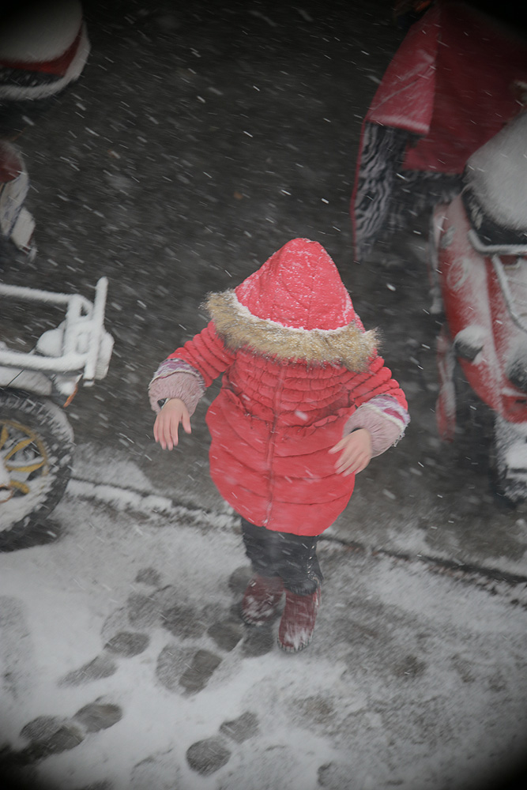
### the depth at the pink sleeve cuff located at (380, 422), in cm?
The depth is 98.5 centimetres.

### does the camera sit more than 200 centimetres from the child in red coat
no

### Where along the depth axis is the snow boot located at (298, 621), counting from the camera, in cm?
About 123.7 centimetres.

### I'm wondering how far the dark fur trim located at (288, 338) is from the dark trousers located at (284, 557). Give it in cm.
Close to 53.0 centimetres.

